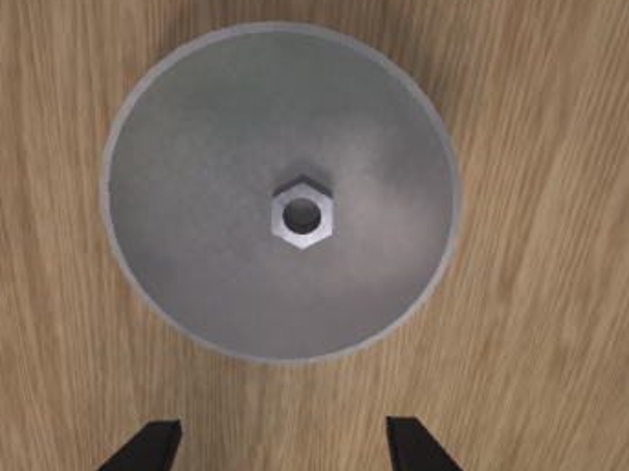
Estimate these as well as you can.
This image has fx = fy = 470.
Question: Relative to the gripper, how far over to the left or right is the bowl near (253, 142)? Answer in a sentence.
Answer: The side offset from the fingertips to the bowl works out to 0.6 in left.

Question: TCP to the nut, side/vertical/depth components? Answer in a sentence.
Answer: In the tool frame, the nut is offset from the fingertips by 0.0 in right, 1.1 in up and 3.4 in forward.

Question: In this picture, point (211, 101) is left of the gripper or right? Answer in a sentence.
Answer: Measured against the claw, point (211, 101) lies left.

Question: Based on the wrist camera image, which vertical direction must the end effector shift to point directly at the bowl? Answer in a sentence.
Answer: Aiming the end effector at the bowl requires, in the camera image, a move up.

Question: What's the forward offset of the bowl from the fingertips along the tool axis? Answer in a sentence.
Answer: The remaining forward travel before the fingers are even with the bowl is 3.7 in.

